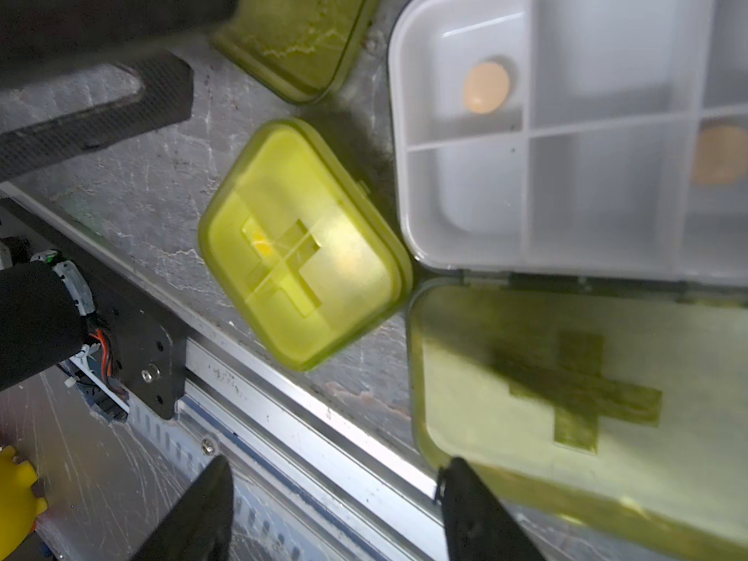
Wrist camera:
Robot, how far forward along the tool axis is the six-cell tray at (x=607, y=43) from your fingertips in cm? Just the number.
3
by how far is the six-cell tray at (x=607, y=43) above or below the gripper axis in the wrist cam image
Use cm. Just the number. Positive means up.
9
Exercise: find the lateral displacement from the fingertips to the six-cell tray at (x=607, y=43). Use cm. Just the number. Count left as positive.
-6
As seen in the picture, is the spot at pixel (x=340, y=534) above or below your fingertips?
below
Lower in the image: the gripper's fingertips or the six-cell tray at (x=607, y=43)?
the gripper's fingertips
